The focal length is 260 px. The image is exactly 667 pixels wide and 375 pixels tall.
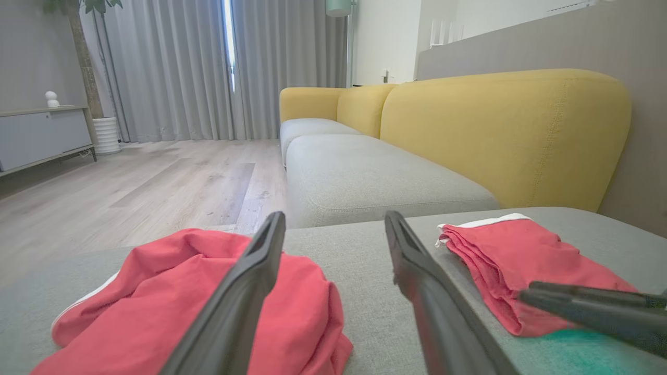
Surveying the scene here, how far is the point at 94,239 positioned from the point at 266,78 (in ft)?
8.997

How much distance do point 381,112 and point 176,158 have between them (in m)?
1.947

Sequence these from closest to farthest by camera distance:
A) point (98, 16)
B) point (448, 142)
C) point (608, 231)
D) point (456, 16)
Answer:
point (608, 231)
point (448, 142)
point (456, 16)
point (98, 16)

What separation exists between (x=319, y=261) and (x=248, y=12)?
3.569 meters

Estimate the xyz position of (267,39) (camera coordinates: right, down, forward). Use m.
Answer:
(-0.798, -1.934, 3.043)

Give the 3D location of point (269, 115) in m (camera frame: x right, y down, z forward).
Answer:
(-0.848, -1.101, 3.351)

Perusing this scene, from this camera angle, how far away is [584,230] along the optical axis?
0.433 metres

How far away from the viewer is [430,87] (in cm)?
113.7

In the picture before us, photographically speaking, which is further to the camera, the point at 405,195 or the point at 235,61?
the point at 235,61

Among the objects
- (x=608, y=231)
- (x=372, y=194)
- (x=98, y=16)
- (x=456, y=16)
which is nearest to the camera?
(x=608, y=231)

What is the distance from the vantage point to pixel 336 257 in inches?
13.31

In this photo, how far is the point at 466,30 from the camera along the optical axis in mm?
1589

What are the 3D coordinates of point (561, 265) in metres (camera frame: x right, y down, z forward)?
(0.240, 0.070, 0.259)

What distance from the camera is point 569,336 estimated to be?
0.738ft

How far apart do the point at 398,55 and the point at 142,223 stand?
201.1 cm

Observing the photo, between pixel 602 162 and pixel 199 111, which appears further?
pixel 199 111

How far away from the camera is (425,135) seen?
44.74 inches

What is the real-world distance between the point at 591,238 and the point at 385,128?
1.265 metres

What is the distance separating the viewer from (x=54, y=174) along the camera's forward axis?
1.865 m

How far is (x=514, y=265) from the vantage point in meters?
0.257

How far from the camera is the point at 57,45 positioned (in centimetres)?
214.2

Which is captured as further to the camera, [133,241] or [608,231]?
[133,241]

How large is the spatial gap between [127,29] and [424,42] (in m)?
3.190
